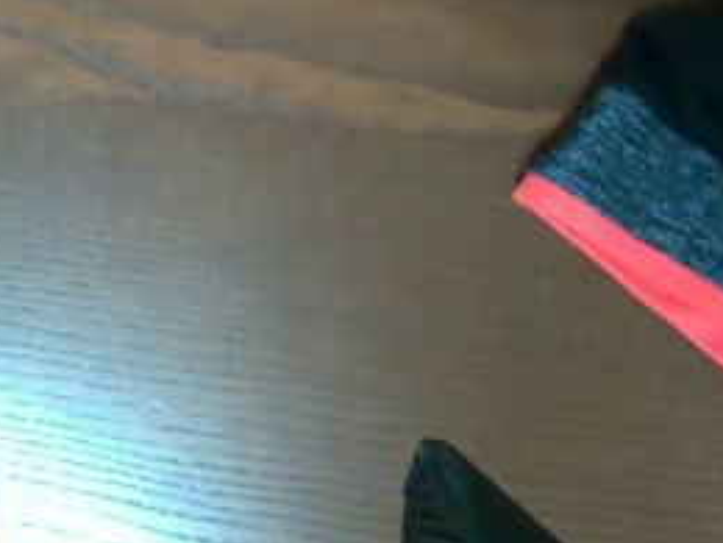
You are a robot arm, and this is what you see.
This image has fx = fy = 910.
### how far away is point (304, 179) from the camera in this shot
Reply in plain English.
The depth of point (304, 179) is 11.8 inches.

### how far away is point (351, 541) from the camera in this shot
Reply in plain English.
The depth of point (351, 541) is 12.5 inches.

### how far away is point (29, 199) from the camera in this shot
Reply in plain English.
The depth of point (29, 199) is 11.4 inches.

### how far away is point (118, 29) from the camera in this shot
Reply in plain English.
The depth of point (118, 29) is 11.3 inches.

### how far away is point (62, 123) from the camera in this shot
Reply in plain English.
The depth of point (62, 123) is 11.3 inches.

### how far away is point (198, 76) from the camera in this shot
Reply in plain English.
The depth of point (198, 76) is 11.5 inches.

